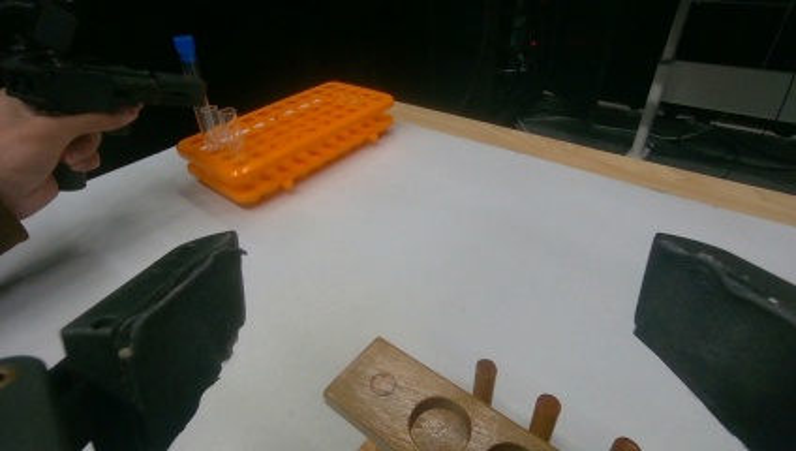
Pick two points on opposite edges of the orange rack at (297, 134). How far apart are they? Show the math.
Real size: about 24.6 cm
Edges: (199, 179), (392, 101)
Size in pixels = sqrt((392 - 199)^2 + (179 - 101)^2) = 208 px
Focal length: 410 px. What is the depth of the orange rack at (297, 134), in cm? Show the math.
Distance = focal length * real size / size in pixels = 410 * 24.6 / 208 = 48.5 cm
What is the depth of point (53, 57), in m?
0.315
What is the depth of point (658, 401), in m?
0.238
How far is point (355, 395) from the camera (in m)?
0.161
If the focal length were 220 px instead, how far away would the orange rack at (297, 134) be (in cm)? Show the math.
Distance = focal length * real size / size in pixels = 220 * 24.6 / 208 = 26.0 cm
